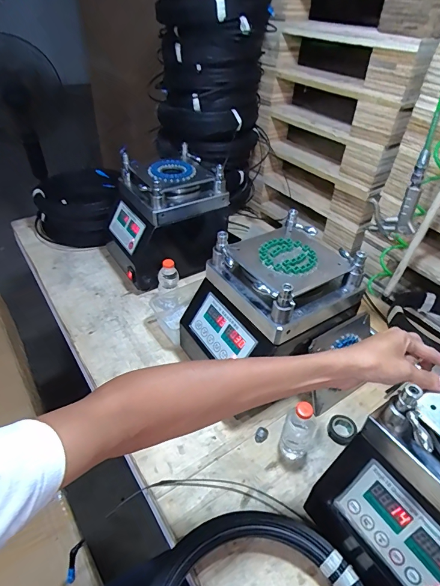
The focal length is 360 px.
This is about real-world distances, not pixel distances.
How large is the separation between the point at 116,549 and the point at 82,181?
48.22 inches

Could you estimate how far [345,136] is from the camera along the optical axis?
1083 mm

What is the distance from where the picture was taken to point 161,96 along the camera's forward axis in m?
1.227

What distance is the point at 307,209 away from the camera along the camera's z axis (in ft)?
4.392

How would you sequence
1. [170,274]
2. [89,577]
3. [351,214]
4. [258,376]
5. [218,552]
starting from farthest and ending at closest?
[351,214]
[170,274]
[89,577]
[218,552]
[258,376]

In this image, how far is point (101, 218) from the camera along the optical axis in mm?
1095

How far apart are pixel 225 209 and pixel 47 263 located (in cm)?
55.2

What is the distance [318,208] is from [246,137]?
1.140 ft

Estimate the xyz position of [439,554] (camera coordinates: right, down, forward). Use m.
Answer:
(0.249, 0.297, 0.409)

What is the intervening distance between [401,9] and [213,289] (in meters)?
0.783

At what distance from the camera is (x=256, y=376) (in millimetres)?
392

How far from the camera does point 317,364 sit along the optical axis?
403mm

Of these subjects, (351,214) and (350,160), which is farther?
(351,214)

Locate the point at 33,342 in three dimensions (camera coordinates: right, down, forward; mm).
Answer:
(-872, 232, 1690)

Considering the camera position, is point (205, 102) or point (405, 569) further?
point (205, 102)

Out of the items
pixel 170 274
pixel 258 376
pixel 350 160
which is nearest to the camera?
pixel 258 376

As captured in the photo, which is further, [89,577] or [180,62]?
[180,62]

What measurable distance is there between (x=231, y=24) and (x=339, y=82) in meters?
0.342

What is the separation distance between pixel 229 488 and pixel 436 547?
0.308 meters

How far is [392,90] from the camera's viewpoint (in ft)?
3.012

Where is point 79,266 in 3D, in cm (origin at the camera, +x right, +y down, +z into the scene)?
(-41.9, -7.9, 107.8)

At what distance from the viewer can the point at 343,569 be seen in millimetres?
487

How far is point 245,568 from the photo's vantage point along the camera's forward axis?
1.732 ft
